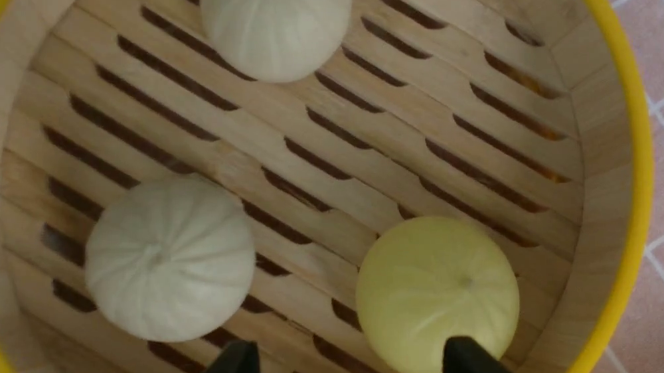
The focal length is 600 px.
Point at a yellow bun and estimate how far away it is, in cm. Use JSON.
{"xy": [437, 291], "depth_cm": 19.0}
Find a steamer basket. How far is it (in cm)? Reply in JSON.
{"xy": [467, 119], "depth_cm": 23.7}
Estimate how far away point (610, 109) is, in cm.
21.2
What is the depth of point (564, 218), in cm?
22.2
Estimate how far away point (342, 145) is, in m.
0.23
